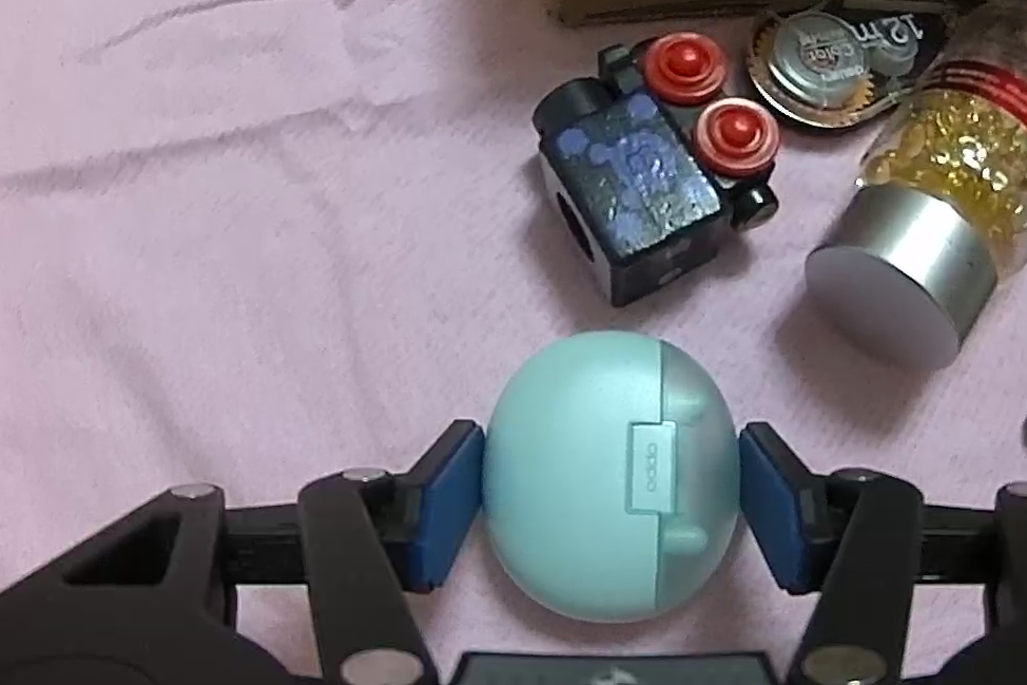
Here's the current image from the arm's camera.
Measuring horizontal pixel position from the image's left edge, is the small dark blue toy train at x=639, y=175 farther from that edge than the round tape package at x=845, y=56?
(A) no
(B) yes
(A)
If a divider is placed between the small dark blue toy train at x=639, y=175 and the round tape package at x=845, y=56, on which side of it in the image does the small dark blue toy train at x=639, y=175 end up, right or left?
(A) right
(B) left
(B)
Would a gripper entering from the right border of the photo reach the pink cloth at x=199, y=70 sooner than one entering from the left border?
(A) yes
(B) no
(B)
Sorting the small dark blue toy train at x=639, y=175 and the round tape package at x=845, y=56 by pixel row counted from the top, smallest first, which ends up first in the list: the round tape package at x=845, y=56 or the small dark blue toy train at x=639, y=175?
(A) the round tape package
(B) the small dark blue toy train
(A)
